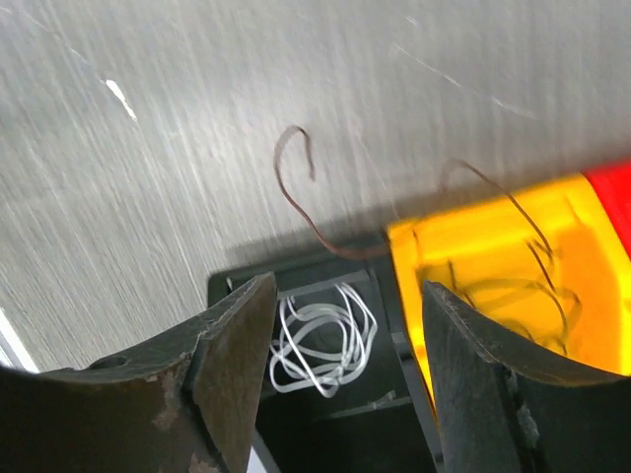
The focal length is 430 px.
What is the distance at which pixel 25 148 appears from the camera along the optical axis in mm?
291

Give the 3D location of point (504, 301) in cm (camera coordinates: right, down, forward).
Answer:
(13.9, 4.7, 30.1)

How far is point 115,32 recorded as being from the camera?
25.6 cm

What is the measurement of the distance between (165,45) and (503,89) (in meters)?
0.201

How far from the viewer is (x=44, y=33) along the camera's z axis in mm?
260

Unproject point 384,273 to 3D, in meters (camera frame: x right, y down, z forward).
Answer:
(0.040, 0.022, 0.247)

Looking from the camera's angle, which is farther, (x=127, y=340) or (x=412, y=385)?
(x=127, y=340)

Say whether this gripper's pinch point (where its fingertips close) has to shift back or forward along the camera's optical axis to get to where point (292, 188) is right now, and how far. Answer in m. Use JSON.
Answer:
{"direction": "forward", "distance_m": 0.137}

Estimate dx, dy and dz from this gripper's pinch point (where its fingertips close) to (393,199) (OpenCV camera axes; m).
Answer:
(0.042, -0.042, 0.133)

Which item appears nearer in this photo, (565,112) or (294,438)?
(565,112)

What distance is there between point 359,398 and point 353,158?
7.72 inches

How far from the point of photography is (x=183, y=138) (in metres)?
0.278

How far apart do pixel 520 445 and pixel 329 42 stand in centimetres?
23.6

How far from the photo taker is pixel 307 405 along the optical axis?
13.18 inches

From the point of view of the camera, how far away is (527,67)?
0.240m

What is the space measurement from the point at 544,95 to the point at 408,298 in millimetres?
148

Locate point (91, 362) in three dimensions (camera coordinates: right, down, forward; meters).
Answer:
(-0.183, 0.103, 0.365)

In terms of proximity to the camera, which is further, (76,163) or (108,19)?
(76,163)

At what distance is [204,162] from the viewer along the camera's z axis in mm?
284

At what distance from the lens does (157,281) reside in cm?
32.6

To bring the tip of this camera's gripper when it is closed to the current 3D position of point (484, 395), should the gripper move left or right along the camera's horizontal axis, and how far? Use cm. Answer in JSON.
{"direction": "right", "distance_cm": 1.9}

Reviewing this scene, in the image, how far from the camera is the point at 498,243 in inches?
9.35

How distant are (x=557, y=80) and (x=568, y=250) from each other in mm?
105

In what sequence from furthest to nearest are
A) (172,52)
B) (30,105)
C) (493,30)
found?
(30,105)
(172,52)
(493,30)

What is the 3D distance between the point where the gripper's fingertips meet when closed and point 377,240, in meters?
0.113

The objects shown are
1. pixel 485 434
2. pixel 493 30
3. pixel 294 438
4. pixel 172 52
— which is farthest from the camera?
pixel 294 438

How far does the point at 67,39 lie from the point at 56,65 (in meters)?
0.017
